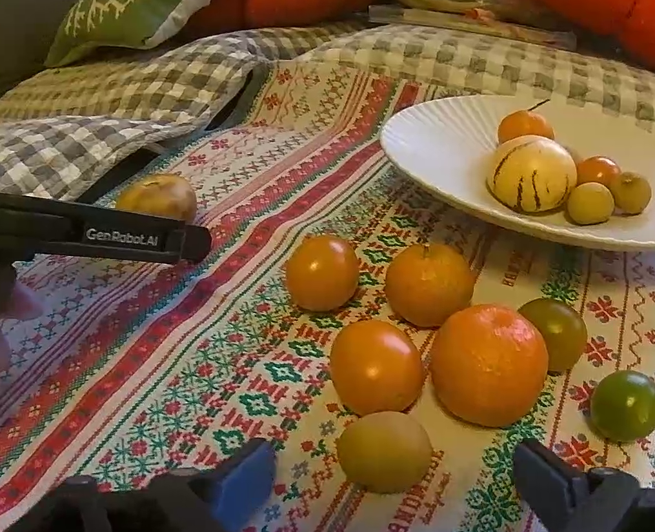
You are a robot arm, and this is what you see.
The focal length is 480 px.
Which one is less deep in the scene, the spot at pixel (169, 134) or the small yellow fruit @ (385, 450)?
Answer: The small yellow fruit @ (385, 450)
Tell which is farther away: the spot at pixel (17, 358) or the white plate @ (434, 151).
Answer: The white plate @ (434, 151)
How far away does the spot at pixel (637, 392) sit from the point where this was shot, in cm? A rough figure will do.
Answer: 14 centimeters
